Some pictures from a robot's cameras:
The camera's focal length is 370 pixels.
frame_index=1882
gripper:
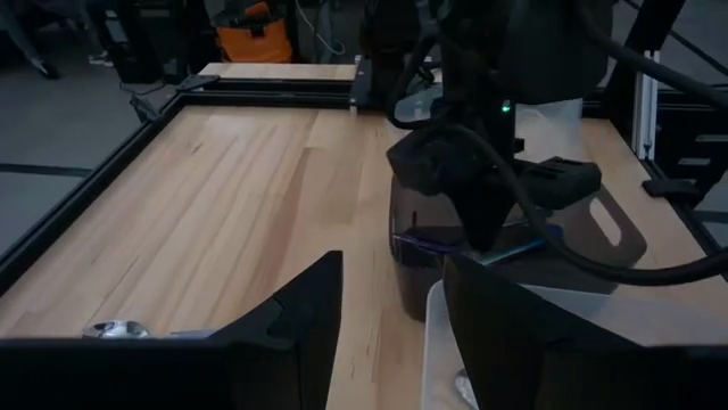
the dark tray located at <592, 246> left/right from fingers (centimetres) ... 20.3 right
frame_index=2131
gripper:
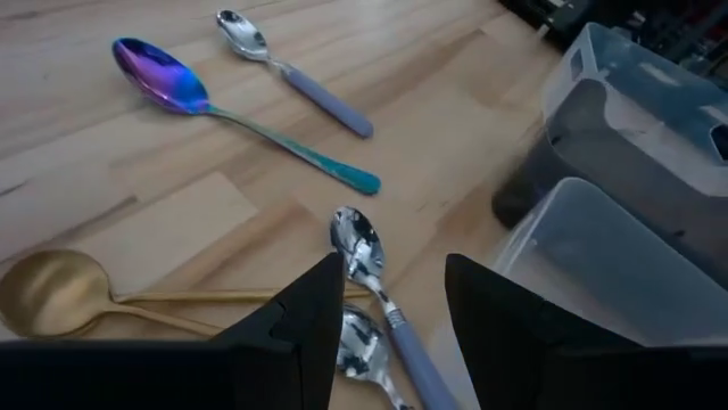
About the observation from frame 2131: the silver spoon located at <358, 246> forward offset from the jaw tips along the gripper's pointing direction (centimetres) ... 11.9
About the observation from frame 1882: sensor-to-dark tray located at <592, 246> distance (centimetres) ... 34.7
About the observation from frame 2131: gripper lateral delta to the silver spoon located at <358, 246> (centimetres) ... 1.5 left
